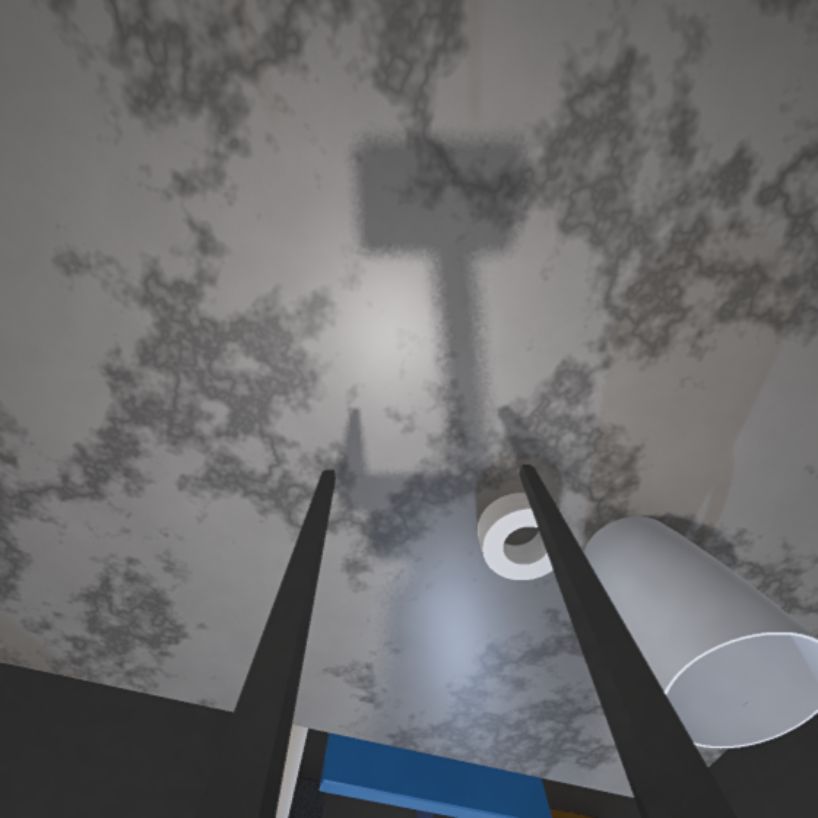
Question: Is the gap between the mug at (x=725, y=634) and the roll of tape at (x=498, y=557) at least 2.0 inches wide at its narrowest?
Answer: No.

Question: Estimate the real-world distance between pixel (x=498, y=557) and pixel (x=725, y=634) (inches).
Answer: 4.5 inches.

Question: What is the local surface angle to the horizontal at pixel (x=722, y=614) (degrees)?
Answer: 89°.

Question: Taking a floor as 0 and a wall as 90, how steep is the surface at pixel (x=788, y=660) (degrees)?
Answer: 89°.

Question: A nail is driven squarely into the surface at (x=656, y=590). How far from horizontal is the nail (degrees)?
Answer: 3°.

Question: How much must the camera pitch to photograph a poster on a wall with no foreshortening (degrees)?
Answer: 71°.

